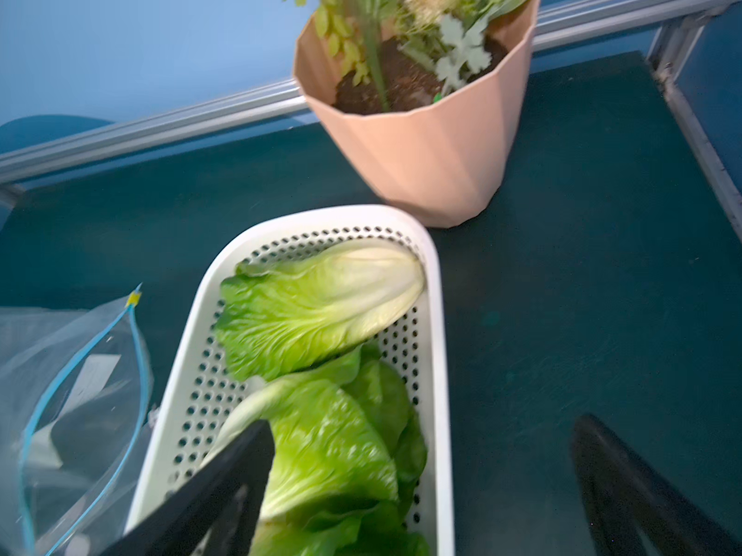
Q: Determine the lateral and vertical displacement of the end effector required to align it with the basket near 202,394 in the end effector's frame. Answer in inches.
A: 7.8 left, 5.6 down
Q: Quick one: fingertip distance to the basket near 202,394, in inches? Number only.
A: 11.1
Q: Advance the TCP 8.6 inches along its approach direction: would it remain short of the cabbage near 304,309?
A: no
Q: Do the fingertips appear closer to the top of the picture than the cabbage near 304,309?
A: no
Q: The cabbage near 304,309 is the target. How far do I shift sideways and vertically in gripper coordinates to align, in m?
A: 0.094 left, 0.061 down
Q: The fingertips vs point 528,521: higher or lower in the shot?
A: higher
